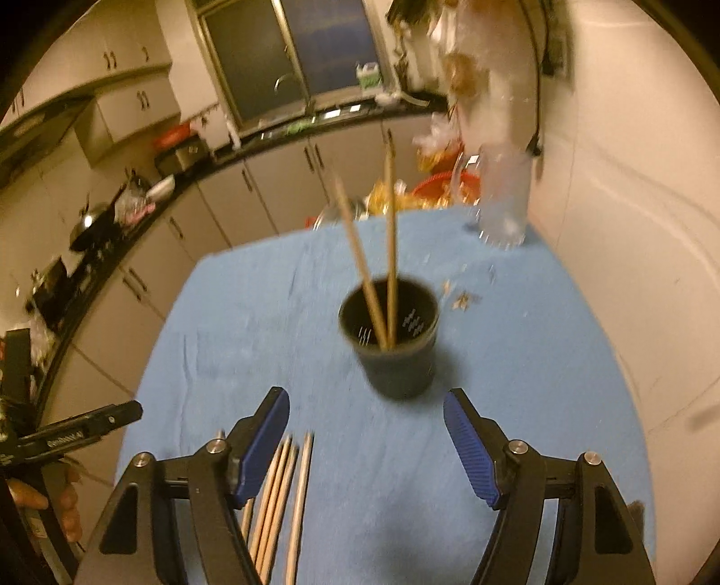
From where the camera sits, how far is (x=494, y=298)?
0.324m

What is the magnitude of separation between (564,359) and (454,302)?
0.155m

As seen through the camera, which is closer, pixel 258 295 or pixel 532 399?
pixel 532 399

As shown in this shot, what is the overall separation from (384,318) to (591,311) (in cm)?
28.3

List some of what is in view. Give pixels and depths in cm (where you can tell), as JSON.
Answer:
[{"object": "red basket", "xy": [439, 182], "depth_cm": 80.9}, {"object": "clear glass jar", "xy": [502, 198]}, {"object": "blue cloth", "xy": [517, 360], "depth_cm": 26.5}, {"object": "dark round cup", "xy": [400, 375], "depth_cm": 22.7}]

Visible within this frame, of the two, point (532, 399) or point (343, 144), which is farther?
point (343, 144)

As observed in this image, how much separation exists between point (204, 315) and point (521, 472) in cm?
48.7

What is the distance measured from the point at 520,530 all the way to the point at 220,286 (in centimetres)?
53.0

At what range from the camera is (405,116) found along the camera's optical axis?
1.039 metres

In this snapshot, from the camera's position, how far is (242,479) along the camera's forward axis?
63 millimetres

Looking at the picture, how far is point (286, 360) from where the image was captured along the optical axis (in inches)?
12.91

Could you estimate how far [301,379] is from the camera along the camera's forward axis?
1.004 ft

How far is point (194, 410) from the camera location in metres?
0.301

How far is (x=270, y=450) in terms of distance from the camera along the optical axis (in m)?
0.086

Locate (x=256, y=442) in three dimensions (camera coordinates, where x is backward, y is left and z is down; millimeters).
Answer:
(-77, 35, 40)

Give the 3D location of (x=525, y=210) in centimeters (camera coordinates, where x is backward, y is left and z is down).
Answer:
(-33.4, -23.7, -15.7)

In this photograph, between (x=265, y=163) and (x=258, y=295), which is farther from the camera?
(x=265, y=163)

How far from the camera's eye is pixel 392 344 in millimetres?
249
